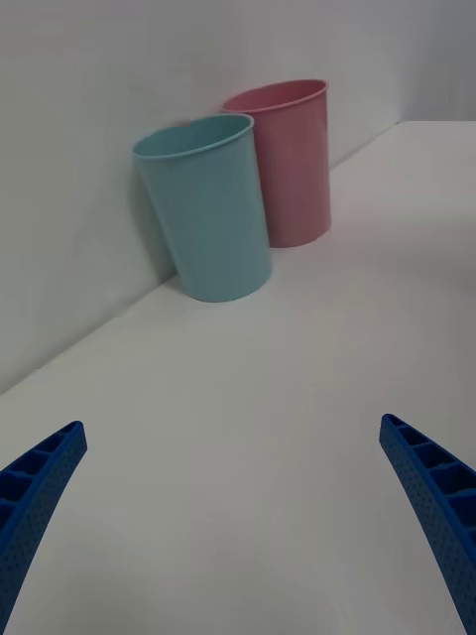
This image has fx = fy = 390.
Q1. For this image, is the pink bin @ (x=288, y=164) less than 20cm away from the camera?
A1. No.

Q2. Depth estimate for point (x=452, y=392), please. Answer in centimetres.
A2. 39.1cm.

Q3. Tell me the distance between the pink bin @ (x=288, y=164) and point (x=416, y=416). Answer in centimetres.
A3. 39.3cm.

